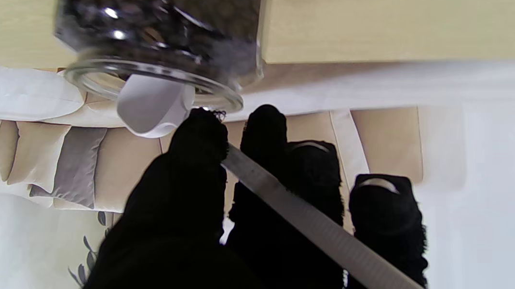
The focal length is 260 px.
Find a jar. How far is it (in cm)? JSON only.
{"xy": [158, 16], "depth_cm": 10.4}
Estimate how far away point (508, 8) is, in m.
0.243
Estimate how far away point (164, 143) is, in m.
0.593
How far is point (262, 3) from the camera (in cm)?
13.0
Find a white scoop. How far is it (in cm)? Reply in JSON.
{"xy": [155, 99], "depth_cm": 12.8}
